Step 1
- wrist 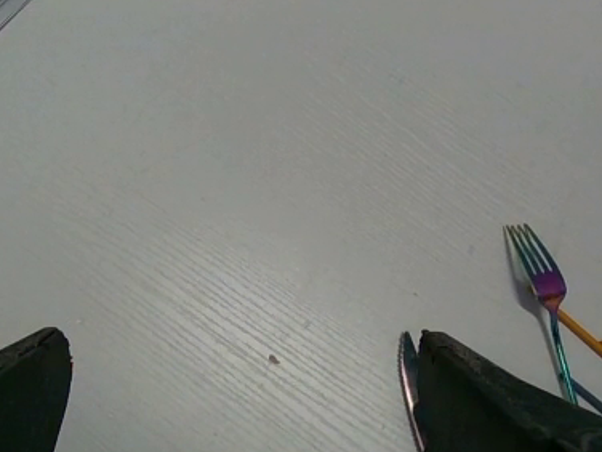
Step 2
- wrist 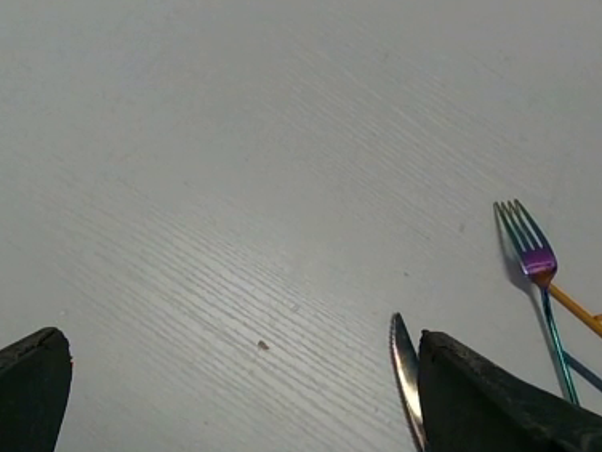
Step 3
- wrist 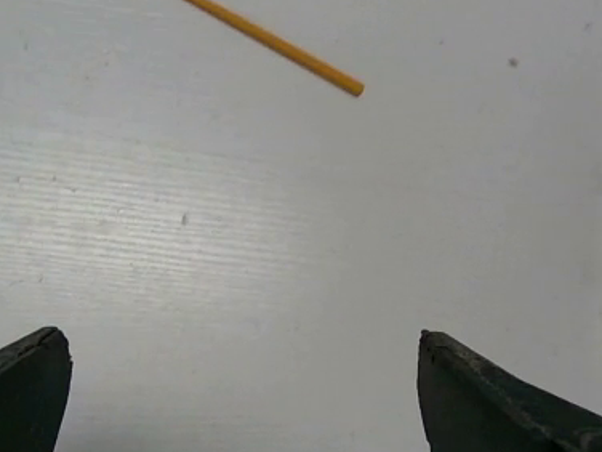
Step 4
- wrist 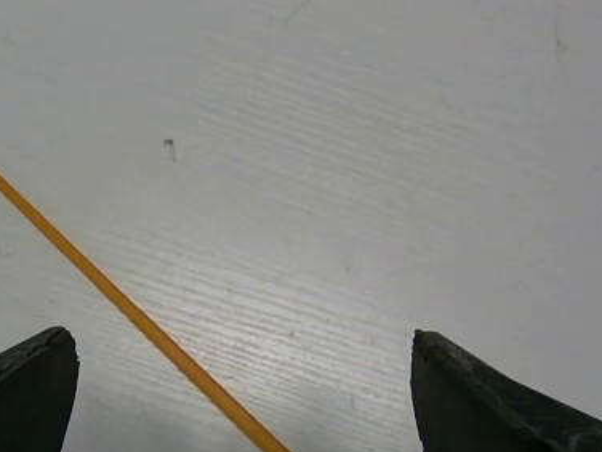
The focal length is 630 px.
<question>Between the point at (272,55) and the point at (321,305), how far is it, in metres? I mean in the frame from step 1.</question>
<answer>0.171 metres.</answer>
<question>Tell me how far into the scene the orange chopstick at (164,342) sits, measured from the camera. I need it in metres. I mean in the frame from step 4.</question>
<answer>0.232 metres.</answer>
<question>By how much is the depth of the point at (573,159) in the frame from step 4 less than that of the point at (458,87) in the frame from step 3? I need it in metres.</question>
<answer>0.158 metres.</answer>
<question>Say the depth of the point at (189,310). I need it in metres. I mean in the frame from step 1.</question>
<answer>0.360 metres.</answer>
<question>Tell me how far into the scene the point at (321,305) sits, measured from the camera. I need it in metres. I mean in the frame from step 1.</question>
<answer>0.382 metres.</answer>
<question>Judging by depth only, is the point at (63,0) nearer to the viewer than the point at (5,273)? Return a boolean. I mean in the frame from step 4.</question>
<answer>False</answer>
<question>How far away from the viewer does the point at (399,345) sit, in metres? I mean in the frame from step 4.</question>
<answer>0.238 metres.</answer>
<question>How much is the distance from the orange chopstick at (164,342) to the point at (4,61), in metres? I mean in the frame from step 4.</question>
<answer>0.139 metres.</answer>
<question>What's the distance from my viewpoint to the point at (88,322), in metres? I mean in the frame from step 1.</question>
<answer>0.343 metres.</answer>
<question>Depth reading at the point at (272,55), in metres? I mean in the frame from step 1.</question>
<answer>0.428 metres.</answer>
